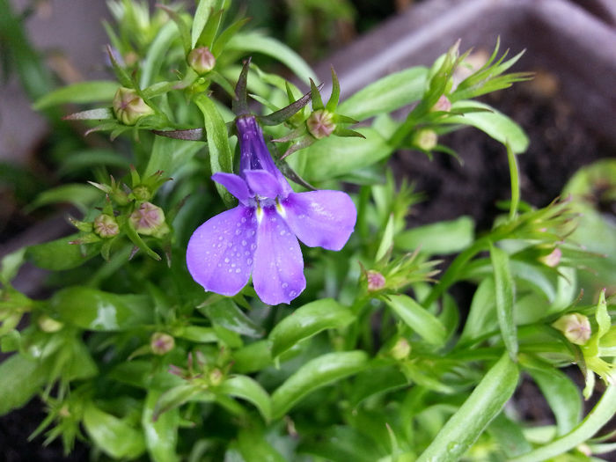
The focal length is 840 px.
What's the camera depth reading for the green leaf seen at (504, 299)? 9.9 cm
I want to know how far the unopened bud seen at (129, 106) is from the camera. 8.8 cm
What's the distance to pixel (266, 253) from the camera position? 9.0 cm
Need depth of the flower petal seen at (277, 260) from the camera. 9.0 cm
How far does the camera sit from pixel (162, 372)? 10.2 cm
Pixel (332, 145) is how far from the camera? 10.5 cm
Depth to pixel (264, 163), please. 8.9 cm
